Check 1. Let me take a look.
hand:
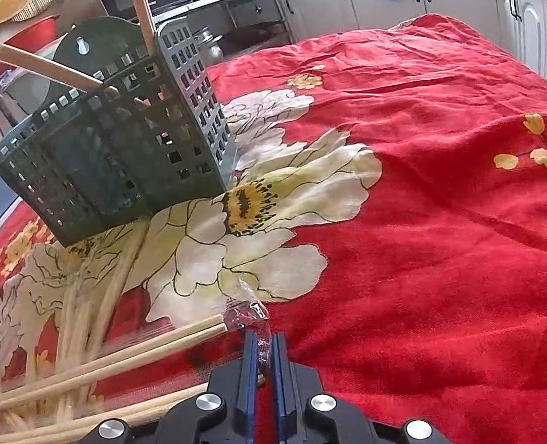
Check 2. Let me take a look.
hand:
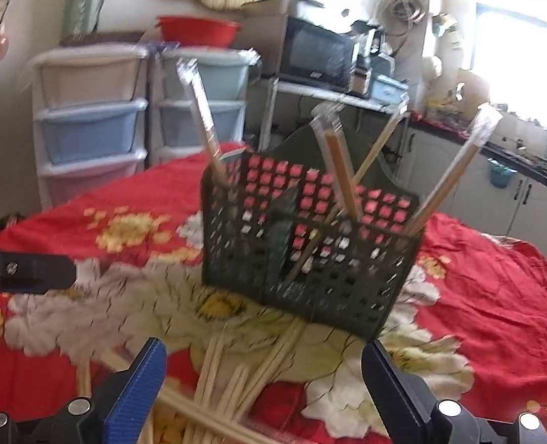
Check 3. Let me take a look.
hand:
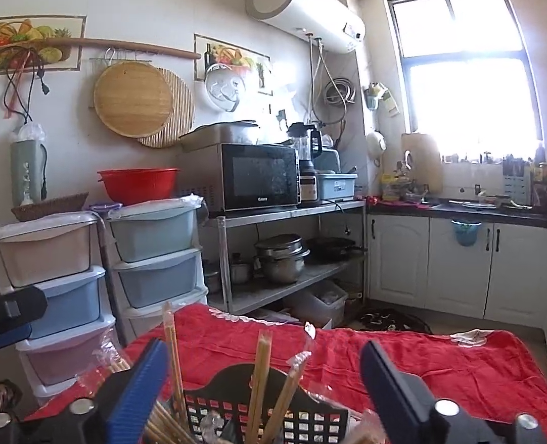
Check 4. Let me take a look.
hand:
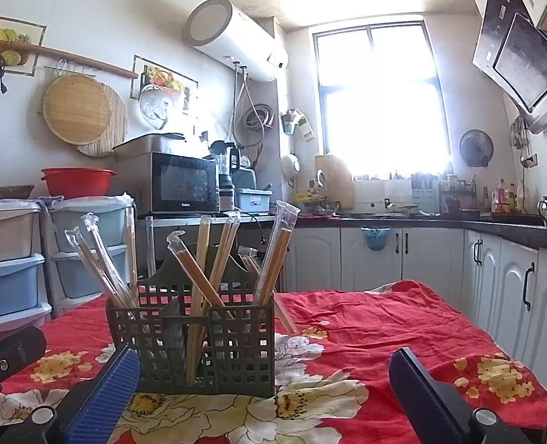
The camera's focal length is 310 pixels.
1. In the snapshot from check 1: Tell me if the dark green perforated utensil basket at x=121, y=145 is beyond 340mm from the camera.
No
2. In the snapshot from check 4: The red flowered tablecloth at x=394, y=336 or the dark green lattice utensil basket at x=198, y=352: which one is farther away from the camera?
My answer is the red flowered tablecloth.
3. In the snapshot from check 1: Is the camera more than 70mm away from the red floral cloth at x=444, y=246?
Yes
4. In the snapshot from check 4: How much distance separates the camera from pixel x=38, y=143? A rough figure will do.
The camera is 1015mm from pixel x=38, y=143.
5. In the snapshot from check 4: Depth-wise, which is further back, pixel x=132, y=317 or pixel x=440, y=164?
I'd go with pixel x=440, y=164.
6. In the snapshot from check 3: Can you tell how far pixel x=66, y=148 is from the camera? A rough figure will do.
988mm, roughly.
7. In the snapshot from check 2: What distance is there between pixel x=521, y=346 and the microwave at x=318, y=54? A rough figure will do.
The distance is about 1195mm.
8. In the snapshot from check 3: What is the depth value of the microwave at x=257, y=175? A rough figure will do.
I'd say 1244mm.
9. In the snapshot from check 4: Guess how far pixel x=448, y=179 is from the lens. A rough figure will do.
I'd say 2119mm.
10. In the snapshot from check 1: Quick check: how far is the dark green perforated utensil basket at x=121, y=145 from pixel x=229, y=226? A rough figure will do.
Close to 90mm.
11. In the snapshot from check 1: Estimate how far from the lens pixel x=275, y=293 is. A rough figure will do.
It's roughly 137mm from the lens.
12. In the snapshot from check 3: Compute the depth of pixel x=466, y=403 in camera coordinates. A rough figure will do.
323mm, roughly.
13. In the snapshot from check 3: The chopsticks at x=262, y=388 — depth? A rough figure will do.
The depth is 238mm.
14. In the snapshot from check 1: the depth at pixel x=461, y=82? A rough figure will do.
It's roughly 223mm from the lens.
